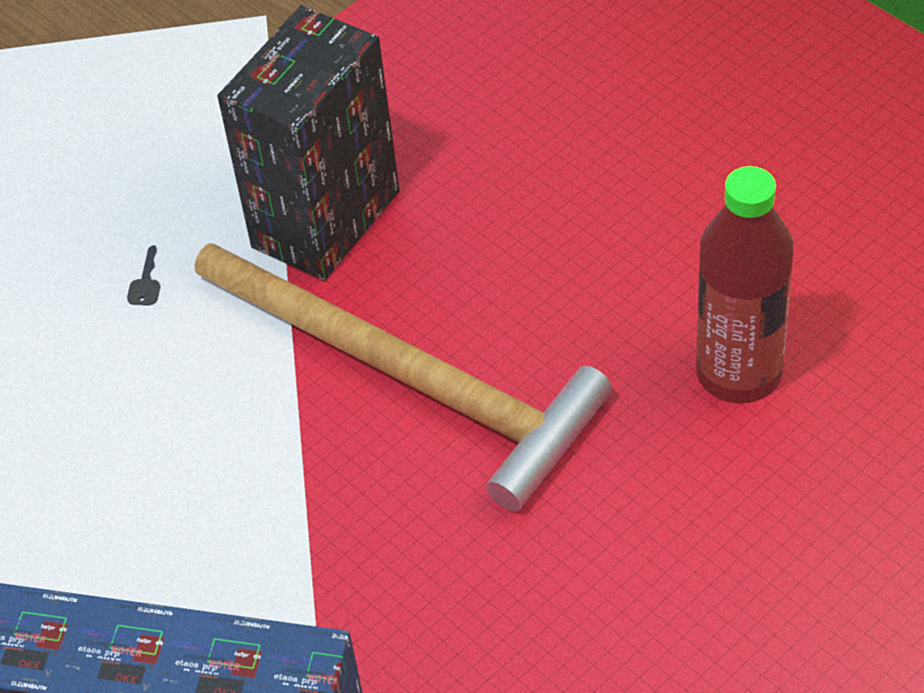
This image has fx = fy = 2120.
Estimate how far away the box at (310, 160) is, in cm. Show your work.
Physical size ≈ 18.7 cm
Opposite edges: (291, 15), (326, 278)
Size in pixels = √((326 − 291)² + (278 − 15)²) = 265 px
Depth = focal length × physical size / size in pixels = 2120 × 18.7 / 265 = 149.6 cm
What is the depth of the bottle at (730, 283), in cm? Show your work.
Physical size ≈ 5.7 cm
Opposite edges: (699, 282), (790, 287)
Size in pixels = √((790 − 699)² + (287 − 282)²) = 91 px
Depth = focal length × physical size / size in pixels = 2120 × 5.7 / 91 = 132.8 cm
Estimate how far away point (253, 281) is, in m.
1.473
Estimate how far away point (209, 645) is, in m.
1.143
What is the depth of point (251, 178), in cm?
145.3
